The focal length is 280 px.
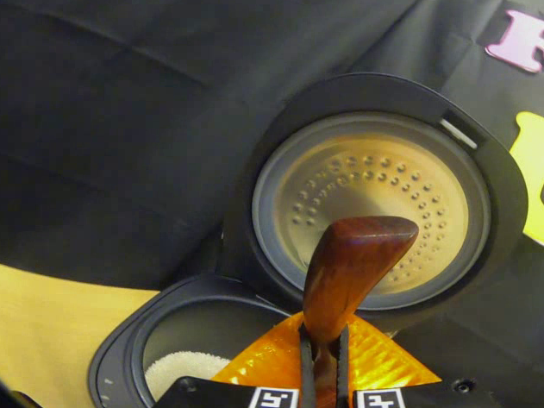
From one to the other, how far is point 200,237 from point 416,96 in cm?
92.7

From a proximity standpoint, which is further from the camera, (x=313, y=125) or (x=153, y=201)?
(x=153, y=201)

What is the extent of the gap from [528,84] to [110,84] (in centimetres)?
125.1

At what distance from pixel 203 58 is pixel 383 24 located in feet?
2.576

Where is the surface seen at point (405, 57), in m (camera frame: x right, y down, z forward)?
(0.462, -0.619, 0.785)

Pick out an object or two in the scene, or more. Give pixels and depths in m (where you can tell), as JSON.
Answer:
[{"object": "rice cooker", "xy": [369, 208], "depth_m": 0.219}, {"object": "light wooden table", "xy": [24, 310]}]

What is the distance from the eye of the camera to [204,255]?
102.4 cm

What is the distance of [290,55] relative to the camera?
2.594 ft

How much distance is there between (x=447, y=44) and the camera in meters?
0.699

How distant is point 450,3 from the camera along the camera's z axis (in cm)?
69.6

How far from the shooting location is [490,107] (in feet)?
1.903

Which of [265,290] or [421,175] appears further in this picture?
[265,290]

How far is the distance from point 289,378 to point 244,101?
85.3 centimetres

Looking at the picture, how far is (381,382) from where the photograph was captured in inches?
2.76

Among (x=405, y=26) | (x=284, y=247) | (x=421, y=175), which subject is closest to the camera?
(x=421, y=175)

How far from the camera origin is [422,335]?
1.860 ft

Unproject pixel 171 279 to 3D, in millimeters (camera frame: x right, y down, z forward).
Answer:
(-405, 327, 989)

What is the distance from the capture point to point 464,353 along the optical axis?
18.76 inches
